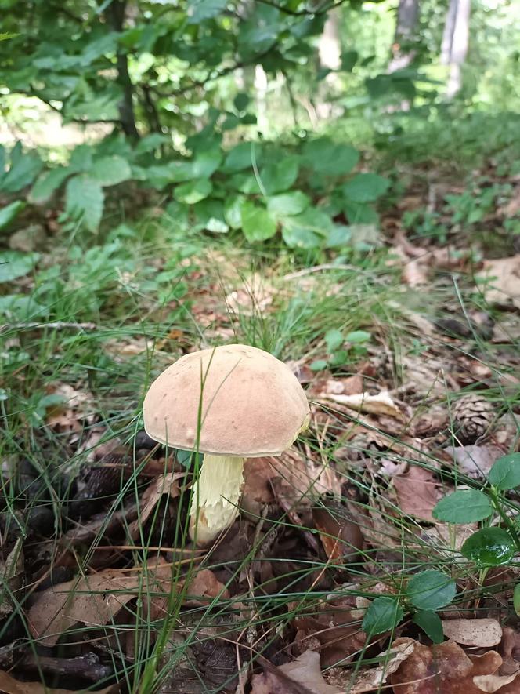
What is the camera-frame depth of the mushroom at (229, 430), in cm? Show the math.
Edge pixels: (300, 385), (189, 533)
Real span parallel to the image plane ≈ 7.9 cm
Span in the image = √((300 − 189)² + (533 − 385)²) = 185 px
Focal length ≈ 540 px
Distance = focal length × real span / span in the image = 540 × 7.9 / 185 = 23.1 cm
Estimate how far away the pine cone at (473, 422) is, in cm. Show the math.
Edge pixels: (471, 393), (471, 444)
Real span parallel to the image plane ≈ 3.1 cm
Span in the image = 444 − 393 = 51 px
Distance = focal length × real span / span in the image = 540 × 3.1 / 51 = 32.8 cm
